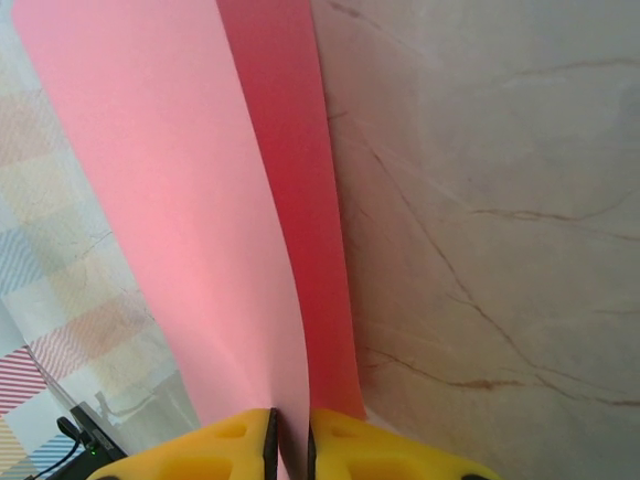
Question: For a straight-on approach to the pink paper @ (270, 32), what lateral and vertical repositioning does the gripper need first? Answer in cm. No need to be exact. Reply in plain English.
Answer: Relative to where the gripper currently aims, the pink paper @ (270, 32) lies 0 cm left and 8 cm up.

